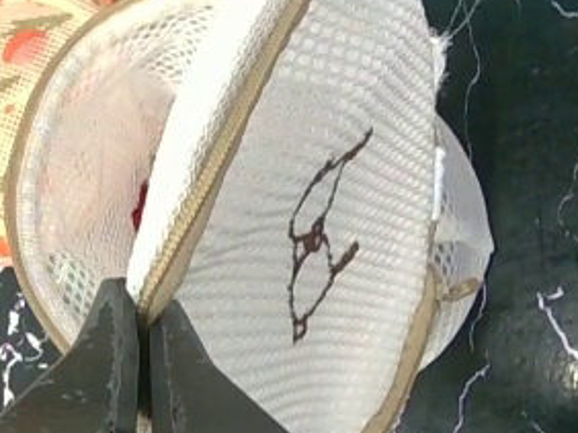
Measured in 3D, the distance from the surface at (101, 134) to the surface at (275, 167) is 18 centimetres.
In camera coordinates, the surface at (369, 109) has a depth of 19 centimetres.
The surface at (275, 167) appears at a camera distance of 16 centimetres.
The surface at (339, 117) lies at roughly 18 centimetres from the camera.
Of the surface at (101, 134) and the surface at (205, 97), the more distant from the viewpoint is the surface at (101, 134).
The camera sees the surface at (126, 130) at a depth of 33 centimetres.
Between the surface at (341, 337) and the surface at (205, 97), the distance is 9 centimetres.
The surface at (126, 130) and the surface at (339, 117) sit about 17 centimetres from each other.
